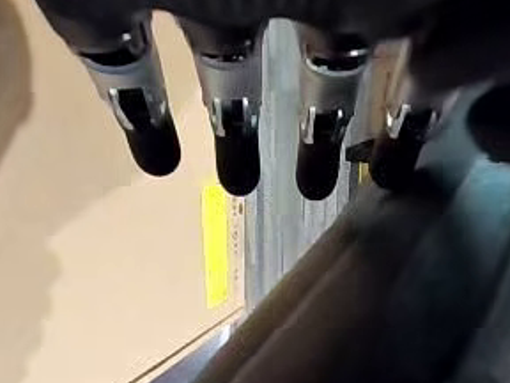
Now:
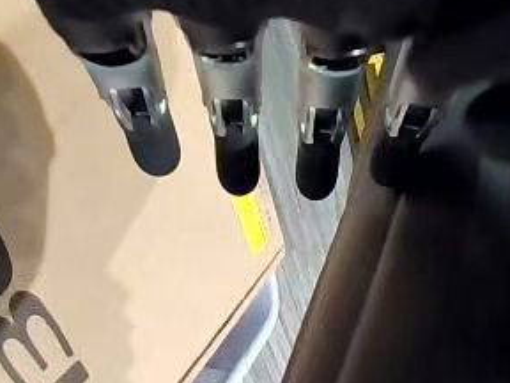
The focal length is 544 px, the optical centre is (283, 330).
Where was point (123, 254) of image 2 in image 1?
[64, 272]
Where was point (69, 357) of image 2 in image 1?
out of view
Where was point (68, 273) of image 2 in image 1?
out of view
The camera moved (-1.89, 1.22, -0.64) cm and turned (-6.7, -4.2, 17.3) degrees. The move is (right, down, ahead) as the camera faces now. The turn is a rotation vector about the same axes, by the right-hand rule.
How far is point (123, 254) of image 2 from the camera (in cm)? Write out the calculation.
In image 1: (64, 272)
Lens distortion: small
Without the rotation = (64, 272) rotated by (6.7, 4.2, -17.3) degrees = (90, 271)
Parallax in x = 90 - 123 = -33 px
Pixels from centre = 90 - 283 = -193 px
Depth = (focal length × move right - pixels from centre × move ahead) / parallax = (544 × (-1.89) - (-193) × (-0.64)) / (-33) = (-1028.16 - 123.52) / (-33) = -1151.68 / (-33) = 34.9 cm
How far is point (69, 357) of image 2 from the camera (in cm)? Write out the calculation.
In image 1: out of view, so can't triangulate
Depth ≈ 31.8 cm
